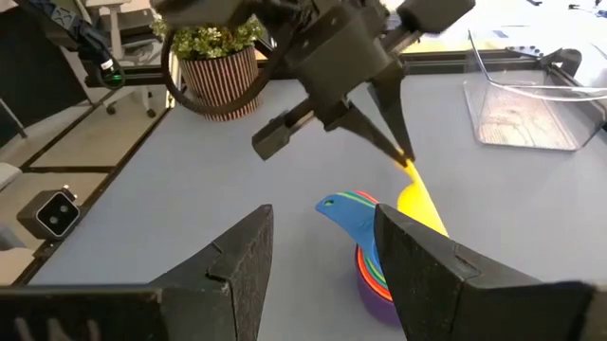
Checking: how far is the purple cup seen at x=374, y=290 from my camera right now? The depth is 23.8 cm.
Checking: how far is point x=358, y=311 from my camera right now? The depth is 28.2 cm.
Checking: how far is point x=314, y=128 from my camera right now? The depth is 53.1 cm.
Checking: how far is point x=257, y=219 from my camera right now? The depth is 9.2 cm.
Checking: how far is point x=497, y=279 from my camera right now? The depth is 6.1 cm.
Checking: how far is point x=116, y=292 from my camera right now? The depth is 3.5 cm.
